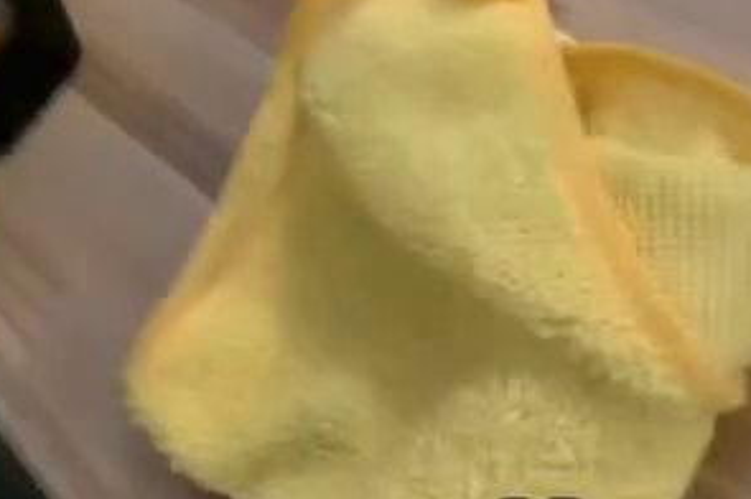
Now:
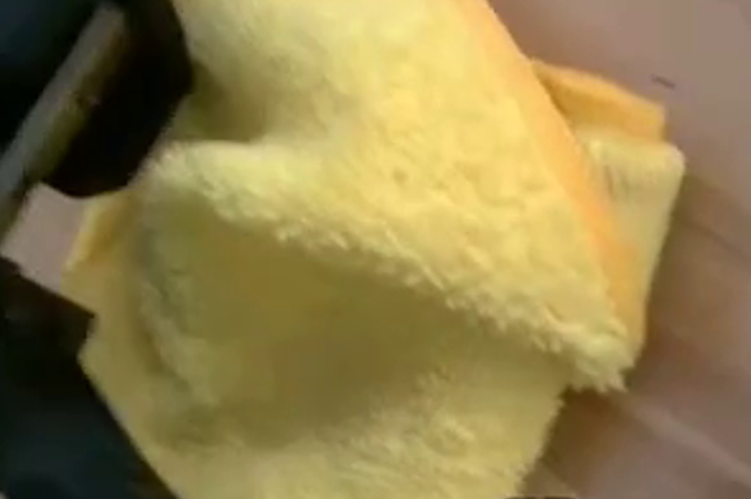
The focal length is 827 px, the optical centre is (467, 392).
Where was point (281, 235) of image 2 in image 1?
moved
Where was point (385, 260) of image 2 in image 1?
moved
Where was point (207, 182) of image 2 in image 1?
moved
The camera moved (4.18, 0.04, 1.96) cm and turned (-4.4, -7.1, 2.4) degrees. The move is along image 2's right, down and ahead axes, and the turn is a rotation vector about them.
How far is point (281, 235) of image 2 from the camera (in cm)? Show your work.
In image 1: it moved, so can't triangulate
Estimated depth ~ 11.7 cm
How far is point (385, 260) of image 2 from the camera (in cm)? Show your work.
In image 1: it moved, so can't triangulate
Estimated depth ~ 11.5 cm
